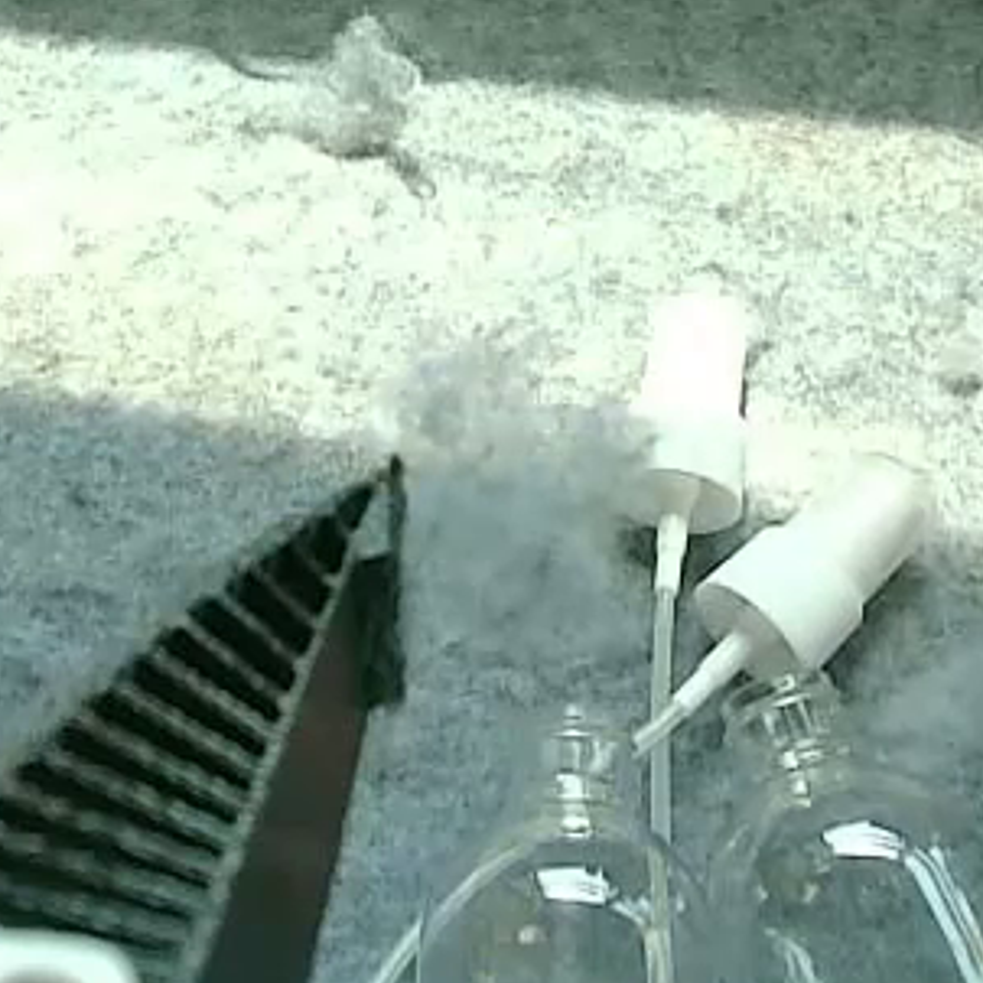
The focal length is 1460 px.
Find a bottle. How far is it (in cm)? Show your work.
Position in the image: (847, 883)
Opposite edges: (711, 877), (981, 877)
Span in the image = 981 − 711 = 270 px
Physical span ≈ 3.9 cm
Depth = focal length × physical span ÷ span in the image = 1460 × 3.9 ÷ 270 = 21.1 cm
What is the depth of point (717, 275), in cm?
29.7
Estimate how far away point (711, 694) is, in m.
0.24
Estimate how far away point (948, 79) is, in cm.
33.0
